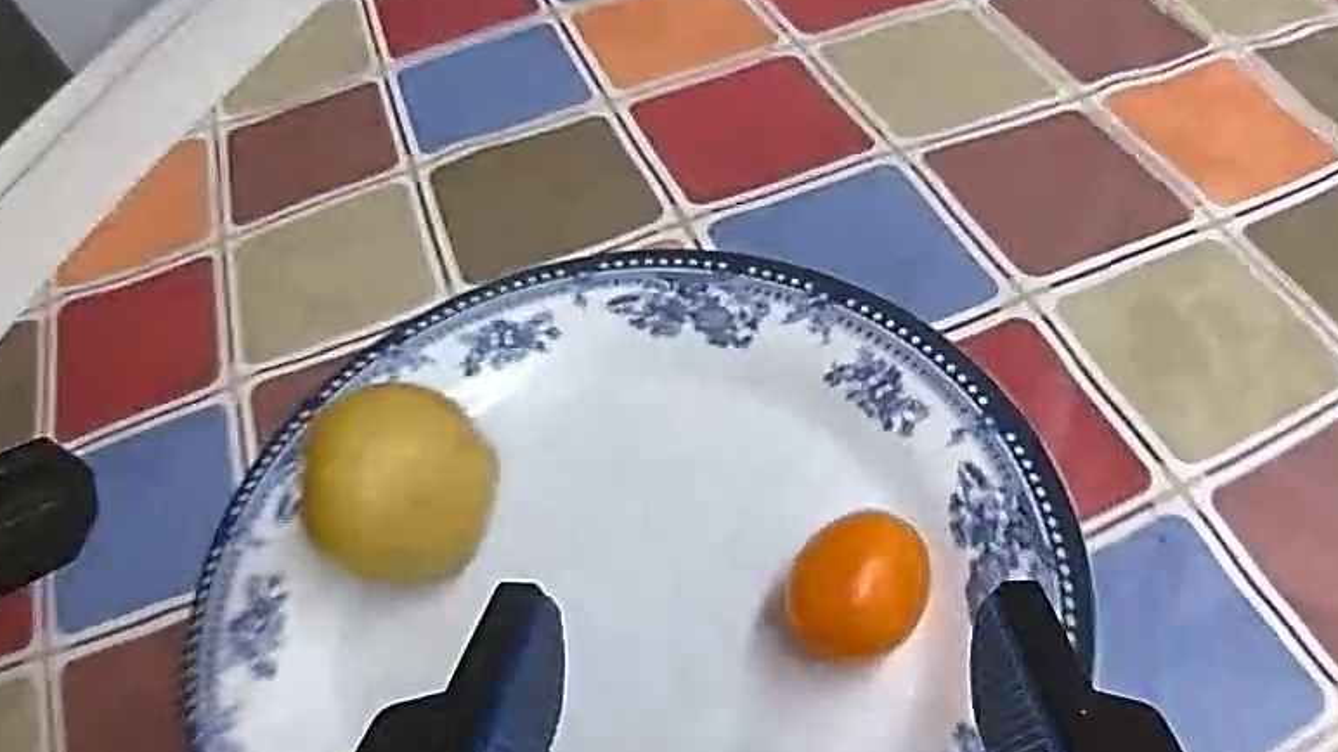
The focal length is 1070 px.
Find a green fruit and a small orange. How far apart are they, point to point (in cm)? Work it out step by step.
Green fruit: pixel (399, 461), depth ≈ 23.0 cm
Small orange: pixel (860, 579), depth ≈ 22.0 cm
Gap in the image plane ≈ 10.5 cm
Depth gap = 23.0 - 22.0 = 1.0 cm
Straight-line distance = √(gap in the image plane² + depth gap²) = √(10.5² + 1.0²) = 10.5 cm
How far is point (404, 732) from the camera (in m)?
0.09
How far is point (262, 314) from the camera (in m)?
0.32
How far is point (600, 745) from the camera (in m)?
0.22
